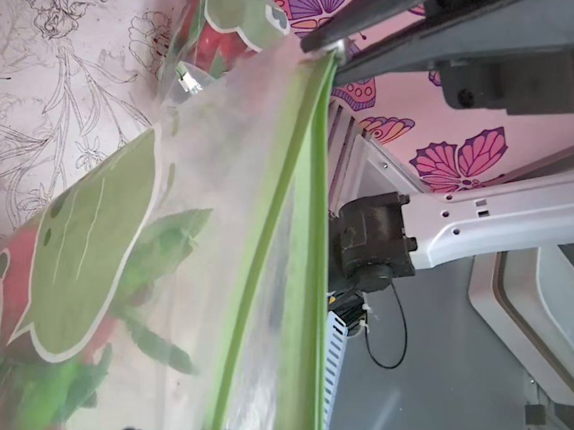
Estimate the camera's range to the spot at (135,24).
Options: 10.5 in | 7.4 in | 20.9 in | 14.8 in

20.9 in

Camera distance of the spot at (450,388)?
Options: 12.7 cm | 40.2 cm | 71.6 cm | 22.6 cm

71.6 cm

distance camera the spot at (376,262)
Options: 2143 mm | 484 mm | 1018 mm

484 mm

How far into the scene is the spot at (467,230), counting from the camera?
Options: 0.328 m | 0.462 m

0.462 m

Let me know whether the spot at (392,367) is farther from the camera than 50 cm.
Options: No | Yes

Yes

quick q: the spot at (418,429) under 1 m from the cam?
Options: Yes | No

Yes

